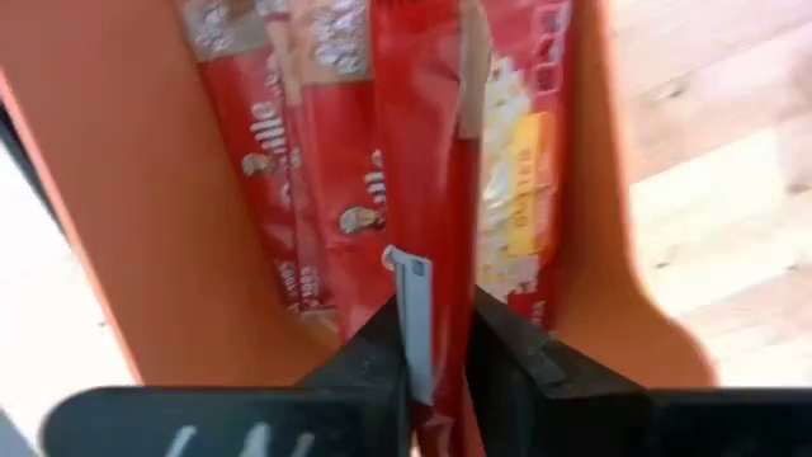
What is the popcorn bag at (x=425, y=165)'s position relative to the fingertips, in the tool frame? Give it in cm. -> 1 to the left, 4 up and 4 back
